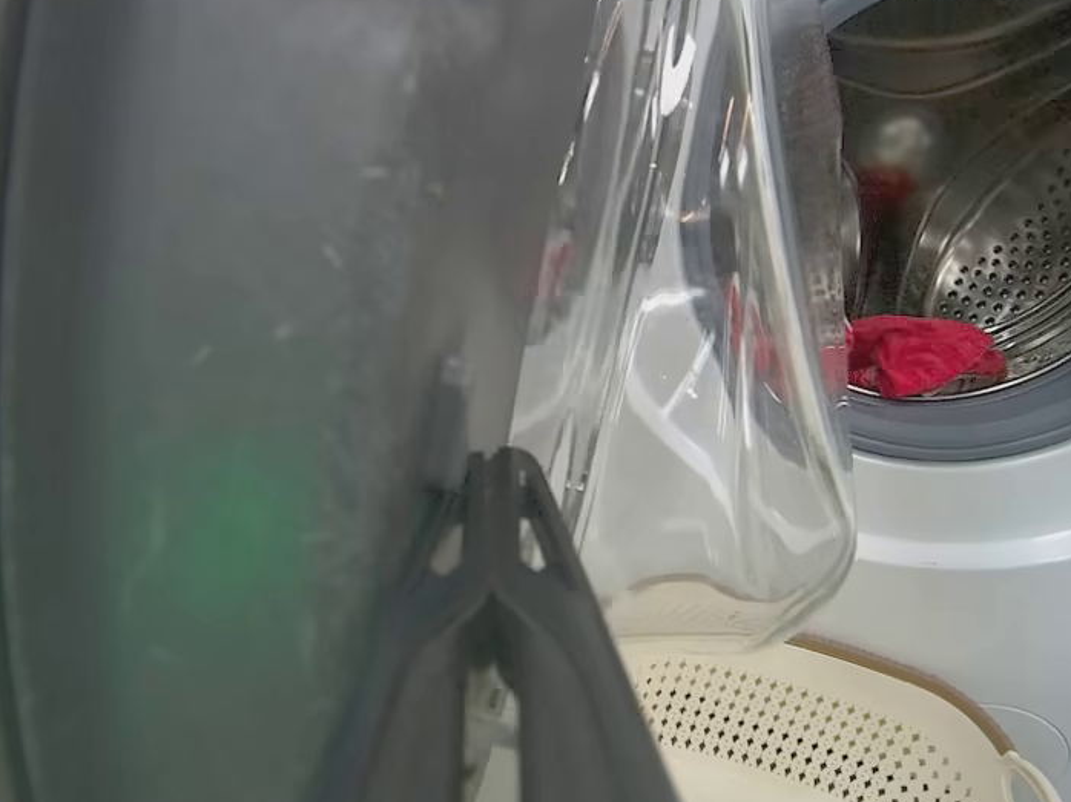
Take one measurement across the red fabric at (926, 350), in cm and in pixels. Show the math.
Actual span ~ 5.6 cm
Opposite edges: (926, 318), (926, 393)
Span in the image = 393 - 318 = 75 px
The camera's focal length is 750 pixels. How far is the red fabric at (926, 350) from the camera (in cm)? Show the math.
Distance = focal length * actual span / span in the image = 750 * 5.6 / 75 = 56.0 cm
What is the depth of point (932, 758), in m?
0.561
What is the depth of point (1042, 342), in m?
0.501
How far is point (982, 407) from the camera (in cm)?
51.7
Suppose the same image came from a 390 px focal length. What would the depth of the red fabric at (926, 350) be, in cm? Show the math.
Distance = focal length * actual span / span in the image = 390 * 5.6 / 75 = 29.1 cm
